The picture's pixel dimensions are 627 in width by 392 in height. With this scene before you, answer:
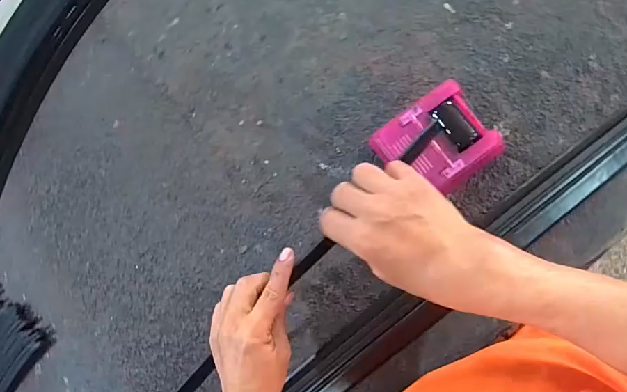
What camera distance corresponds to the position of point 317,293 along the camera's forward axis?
1.551ft

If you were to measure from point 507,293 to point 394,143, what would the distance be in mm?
208

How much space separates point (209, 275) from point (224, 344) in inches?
5.91

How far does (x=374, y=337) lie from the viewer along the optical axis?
45.1 centimetres

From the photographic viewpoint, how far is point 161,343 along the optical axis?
520mm

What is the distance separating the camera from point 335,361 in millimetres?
457

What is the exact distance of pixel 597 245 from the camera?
39.8 cm

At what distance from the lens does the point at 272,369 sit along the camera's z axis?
368mm

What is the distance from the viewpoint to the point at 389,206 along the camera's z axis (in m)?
0.317

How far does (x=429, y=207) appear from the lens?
31.7 centimetres

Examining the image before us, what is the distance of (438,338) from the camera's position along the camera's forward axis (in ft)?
1.422

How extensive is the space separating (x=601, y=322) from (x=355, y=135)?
1.062 ft

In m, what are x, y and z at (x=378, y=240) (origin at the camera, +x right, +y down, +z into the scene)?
(0.048, 0.033, 0.315)

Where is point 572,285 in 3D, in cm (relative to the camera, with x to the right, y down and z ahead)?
(18.3, 6.1, 26.1)

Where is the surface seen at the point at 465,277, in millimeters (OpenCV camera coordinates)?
(109, 58, 290)
